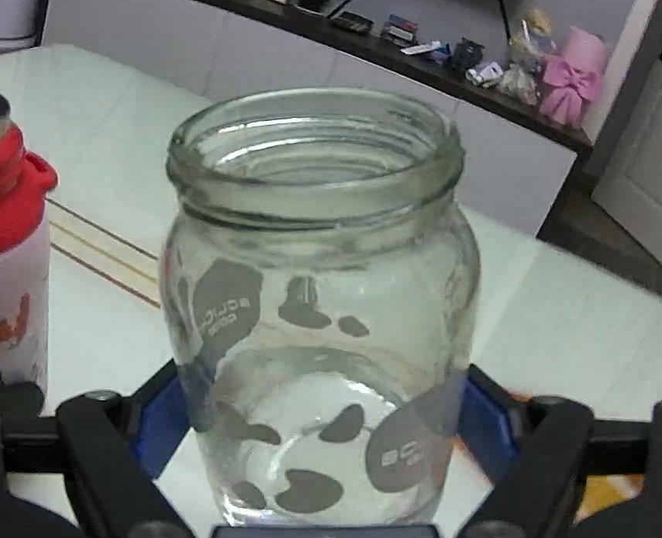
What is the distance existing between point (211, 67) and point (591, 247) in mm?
1460

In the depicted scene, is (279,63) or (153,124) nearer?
(153,124)

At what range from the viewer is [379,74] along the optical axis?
4.985 ft

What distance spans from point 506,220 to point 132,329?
1.432 m

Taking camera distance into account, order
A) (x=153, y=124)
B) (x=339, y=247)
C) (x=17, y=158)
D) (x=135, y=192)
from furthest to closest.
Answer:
(x=153, y=124) → (x=135, y=192) → (x=17, y=158) → (x=339, y=247)

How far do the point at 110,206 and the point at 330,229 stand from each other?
33.0 cm

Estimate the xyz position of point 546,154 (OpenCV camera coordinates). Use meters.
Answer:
(0.584, -0.303, 1.471)

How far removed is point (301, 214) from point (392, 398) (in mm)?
36

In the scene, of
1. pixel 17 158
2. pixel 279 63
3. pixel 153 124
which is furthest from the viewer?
pixel 279 63

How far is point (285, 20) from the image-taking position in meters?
1.548

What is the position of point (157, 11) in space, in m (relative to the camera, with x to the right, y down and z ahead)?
(-0.540, -0.796, 1.622)

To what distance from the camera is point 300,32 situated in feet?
5.034

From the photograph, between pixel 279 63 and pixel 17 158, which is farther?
pixel 279 63

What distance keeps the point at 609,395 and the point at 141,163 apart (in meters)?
0.398

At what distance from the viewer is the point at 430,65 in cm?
158.7

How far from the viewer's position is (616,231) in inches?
88.42

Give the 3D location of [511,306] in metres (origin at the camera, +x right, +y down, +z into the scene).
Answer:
(0.142, 0.031, 0.442)

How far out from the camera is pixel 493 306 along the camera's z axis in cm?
43.3

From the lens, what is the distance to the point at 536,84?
157.9 cm

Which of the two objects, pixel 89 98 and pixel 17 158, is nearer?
pixel 17 158

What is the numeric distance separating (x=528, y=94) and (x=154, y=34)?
3.817 feet

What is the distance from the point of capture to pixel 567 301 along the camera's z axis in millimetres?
479

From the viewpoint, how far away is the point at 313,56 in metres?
1.551
